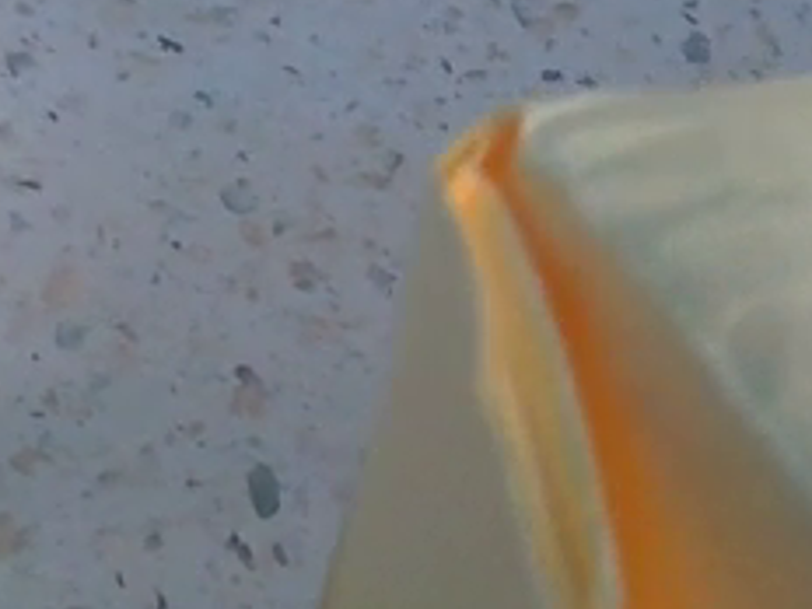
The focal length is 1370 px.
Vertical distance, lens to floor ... 13.4 cm
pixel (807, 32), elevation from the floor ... 0.0 cm
